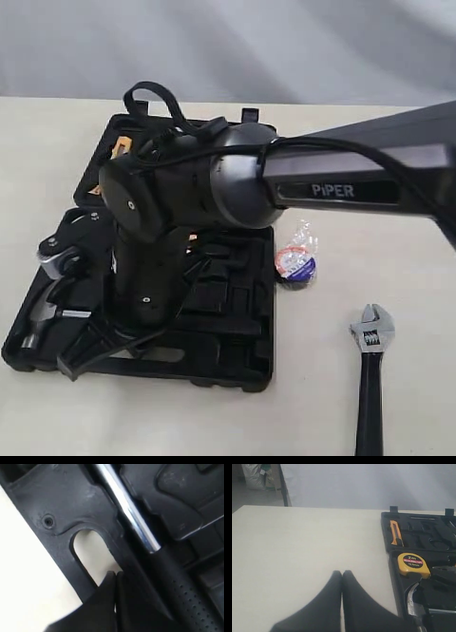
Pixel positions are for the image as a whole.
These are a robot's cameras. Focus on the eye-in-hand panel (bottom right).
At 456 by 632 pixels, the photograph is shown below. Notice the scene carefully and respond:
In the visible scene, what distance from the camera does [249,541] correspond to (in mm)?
458

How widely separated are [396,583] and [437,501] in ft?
1.727

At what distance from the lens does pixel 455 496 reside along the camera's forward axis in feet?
2.219

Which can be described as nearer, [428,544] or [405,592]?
[405,592]

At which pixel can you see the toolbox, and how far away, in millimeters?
(388, 539), 410 millimeters

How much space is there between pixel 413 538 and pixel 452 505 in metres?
0.427

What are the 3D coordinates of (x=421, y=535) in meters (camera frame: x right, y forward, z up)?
(0.189, 0.418, 0.012)

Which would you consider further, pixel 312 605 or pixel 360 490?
pixel 360 490

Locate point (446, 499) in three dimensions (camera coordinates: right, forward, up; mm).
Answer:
(405, 688, 162)

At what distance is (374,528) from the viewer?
0.486m

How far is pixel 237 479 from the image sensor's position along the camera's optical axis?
3061mm

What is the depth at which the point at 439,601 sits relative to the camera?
292 mm

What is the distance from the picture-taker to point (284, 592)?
35.3 centimetres

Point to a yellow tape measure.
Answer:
(413, 564)

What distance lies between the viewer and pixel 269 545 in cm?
44.7

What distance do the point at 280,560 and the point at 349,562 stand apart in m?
0.165

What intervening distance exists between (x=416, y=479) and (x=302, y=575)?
564mm

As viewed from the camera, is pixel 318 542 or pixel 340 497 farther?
pixel 340 497

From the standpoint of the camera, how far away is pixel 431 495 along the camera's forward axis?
0.687m
